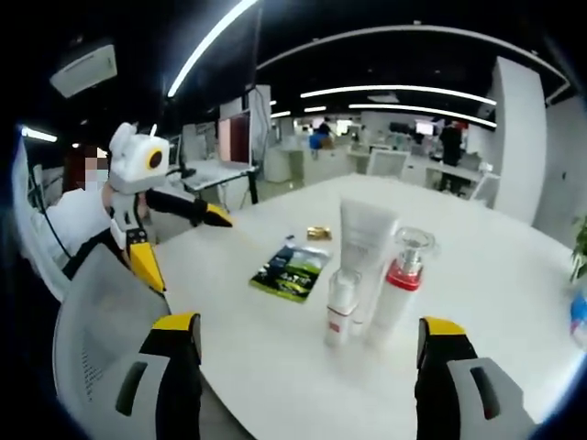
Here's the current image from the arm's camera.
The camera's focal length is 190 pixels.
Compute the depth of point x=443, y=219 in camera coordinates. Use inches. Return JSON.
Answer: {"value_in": 22.7}
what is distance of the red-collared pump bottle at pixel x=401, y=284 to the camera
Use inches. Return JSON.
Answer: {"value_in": 6.5}
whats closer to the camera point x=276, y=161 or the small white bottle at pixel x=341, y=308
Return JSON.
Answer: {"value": "small white bottle at pixel x=341, y=308"}
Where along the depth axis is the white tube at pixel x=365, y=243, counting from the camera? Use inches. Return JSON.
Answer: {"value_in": 7.2}
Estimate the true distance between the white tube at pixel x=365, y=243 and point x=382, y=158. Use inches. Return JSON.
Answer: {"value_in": 69.9}
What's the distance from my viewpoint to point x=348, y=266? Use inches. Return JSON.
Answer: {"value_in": 8.0}
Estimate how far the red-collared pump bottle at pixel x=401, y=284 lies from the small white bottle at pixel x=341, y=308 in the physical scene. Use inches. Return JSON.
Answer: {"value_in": 2.6}
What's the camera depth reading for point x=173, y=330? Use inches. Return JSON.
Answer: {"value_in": 2.7}
